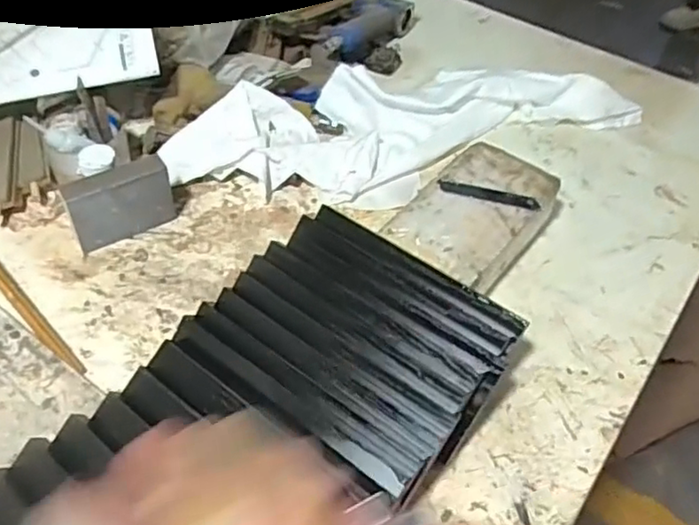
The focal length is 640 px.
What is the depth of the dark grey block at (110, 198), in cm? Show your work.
Opposite edges: (71, 220), (170, 184)
True size ≈ 10.3 cm
Size in the image = √((170 - 71)² + (220 - 184)²) = 105 px
Depth = focal length · true size / size in the image = 640 · 10.3 / 105 = 62.8 cm
